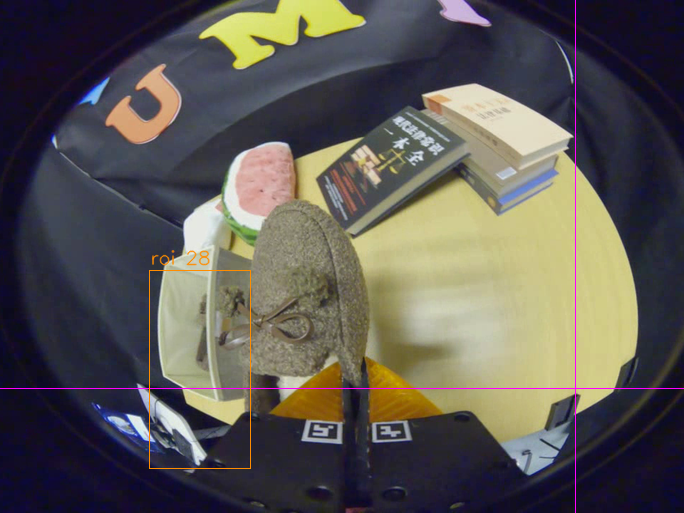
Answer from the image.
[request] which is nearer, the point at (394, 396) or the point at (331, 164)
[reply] Looking at the point at (394, 396) and the point at (331, 164), what sits nearer the lens is the point at (394, 396).
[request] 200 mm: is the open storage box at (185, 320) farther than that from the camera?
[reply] yes
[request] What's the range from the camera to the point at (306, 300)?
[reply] The point at (306, 300) lies at roughly 124 mm from the camera.
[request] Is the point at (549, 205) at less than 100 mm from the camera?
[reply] no
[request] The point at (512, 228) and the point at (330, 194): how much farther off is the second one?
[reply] Taking the point at (512, 228) as the reference, the point at (330, 194) is farther away by 118 mm.
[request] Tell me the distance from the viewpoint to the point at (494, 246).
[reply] From where the picture was taken, the point at (494, 246) is about 304 mm away.
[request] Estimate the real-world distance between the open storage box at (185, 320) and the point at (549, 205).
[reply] As the crow flies, the open storage box at (185, 320) to the point at (549, 205) is 770 mm.
